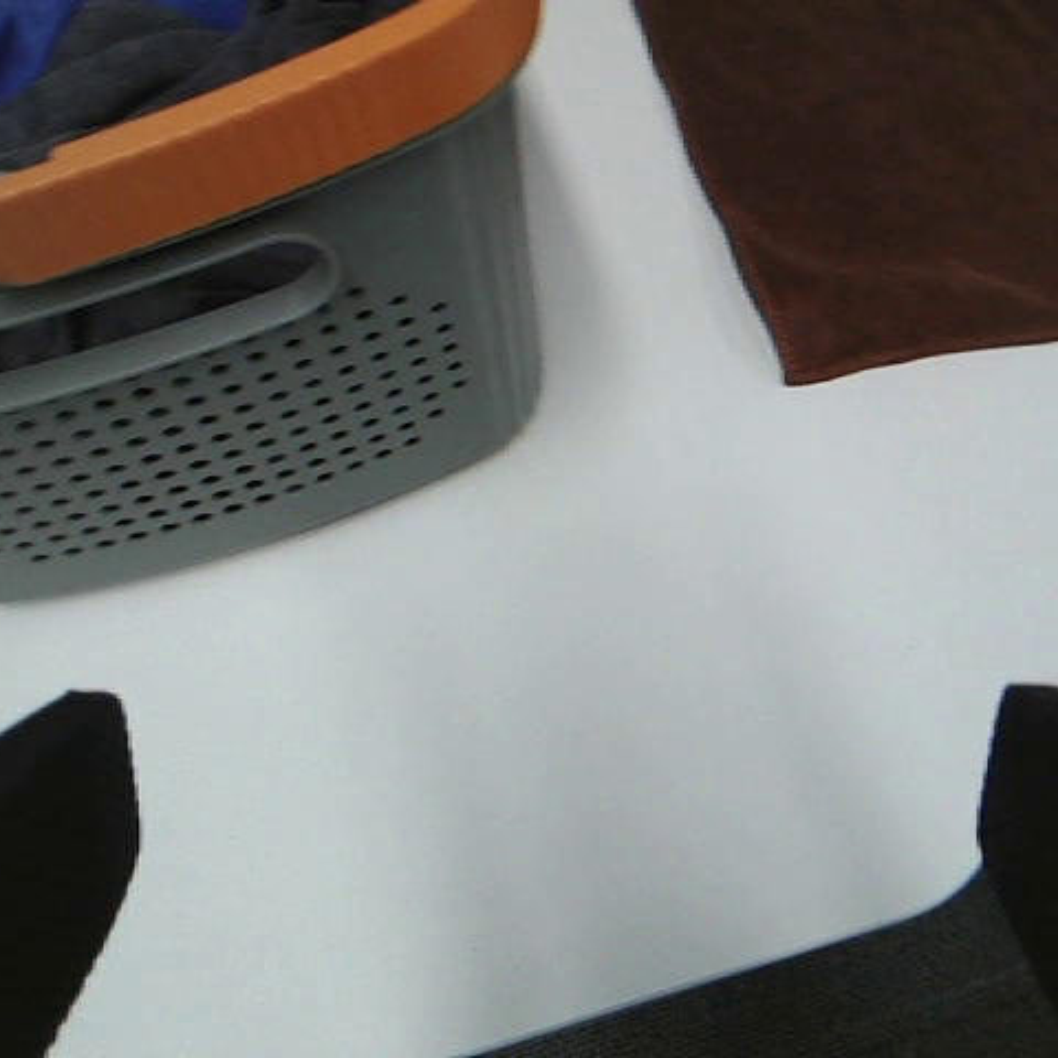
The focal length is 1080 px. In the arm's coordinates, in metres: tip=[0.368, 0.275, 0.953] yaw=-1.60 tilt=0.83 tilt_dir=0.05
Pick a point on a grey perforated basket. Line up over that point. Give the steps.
Grey perforated basket: pixel (223, 430)
Going straight down, the gripper lands at: (603, 935)
Offset right in the image ≈ -0.106 m
Offset up in the image ≈ 0.129 m
Image right, in the arm's axes = (cos(yaw), sin(yaw)) = (cos(-1.60), sin(-1.60)) = (-0.029, -1.000)
Image up, in the arm's axes = (-sin(yaw), cos(yaw)) = (1.000, -0.029)
Move = offset right * image right + offset up * image up = -0.106 * (-0.029, -1.000) + 0.129 * (1.000, -0.029) = (0.132, 0.102) m
New position = tip + move = (0.368, 0.275) + (0.132, 0.102) = (0.500, 0.377) m
Length of the move = sqrt(0.132^2 + 0.102^2) = 0.167 m
Lined up before moving (within 0.02 m)? 0.167 >= 0.02, so no
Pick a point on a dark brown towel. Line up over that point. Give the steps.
Dark brown towel: pixel (940, 175)
Going straight down, the gripper lands at: (603, 935)
Offset right in the image ≈ 0.143 m
Offset up in the image ≈ 0.293 m
Image right, in the arm's axes = (cos(yaw), sin(yaw)) = (cos(-1.60), sin(-1.60)) = (-0.029, -1.000)
Image up, in the arm's axes = (-sin(yaw), cos(yaw)) = (1.000, -0.029)
Move = offset right * image right + offset up * image up = 0.143 * (-0.029, -1.000) + 0.293 * (1.000, -0.029) = (0.289, -0.151) m
New position = tip + move = (0.368, 0.275) + (0.289, -0.151) = (0.657, 0.124) m
Length of the move = sqrt(0.289^2 + (-0.151)^2) = 0.326 m
Lined up before moving (within 0.02 m)? 0.326 >= 0.02, so no
